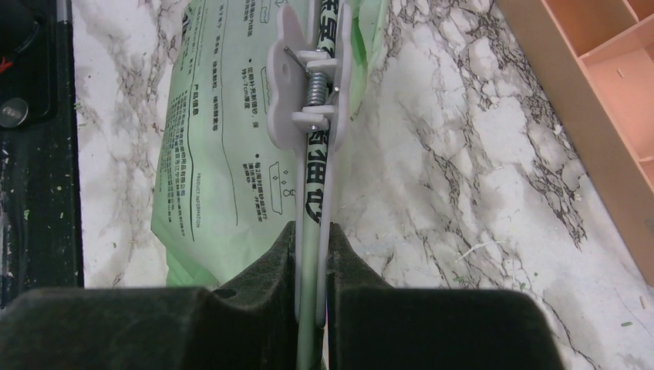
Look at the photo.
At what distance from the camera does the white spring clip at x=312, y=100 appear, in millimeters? 105 millimeters
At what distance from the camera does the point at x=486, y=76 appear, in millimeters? 279 millimeters
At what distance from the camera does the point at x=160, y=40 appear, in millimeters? 321 millimeters
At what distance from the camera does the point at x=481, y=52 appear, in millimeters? 285 millimeters
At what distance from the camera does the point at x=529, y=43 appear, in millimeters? 270 millimeters
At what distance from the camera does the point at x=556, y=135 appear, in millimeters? 261 millimeters
